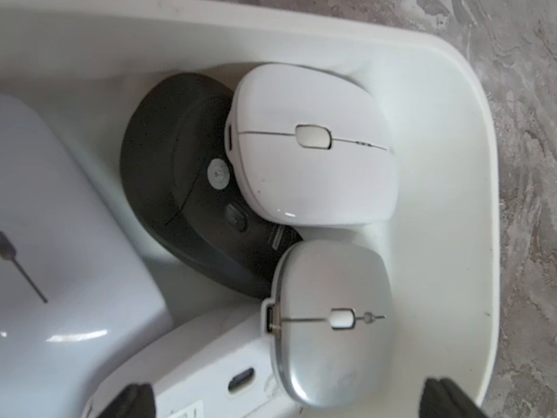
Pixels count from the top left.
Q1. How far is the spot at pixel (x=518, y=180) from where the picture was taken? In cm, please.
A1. 30.7 centimeters.

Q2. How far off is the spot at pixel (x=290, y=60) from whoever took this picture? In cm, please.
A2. 13.8 centimeters.

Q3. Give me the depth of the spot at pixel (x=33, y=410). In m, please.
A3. 0.120 meters.

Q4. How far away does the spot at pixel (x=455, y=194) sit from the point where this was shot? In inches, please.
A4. 7.0 inches.

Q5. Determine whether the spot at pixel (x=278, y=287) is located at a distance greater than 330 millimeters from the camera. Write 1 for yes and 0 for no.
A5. 0

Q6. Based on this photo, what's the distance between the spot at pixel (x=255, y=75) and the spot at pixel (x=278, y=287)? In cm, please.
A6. 7.0 centimeters.

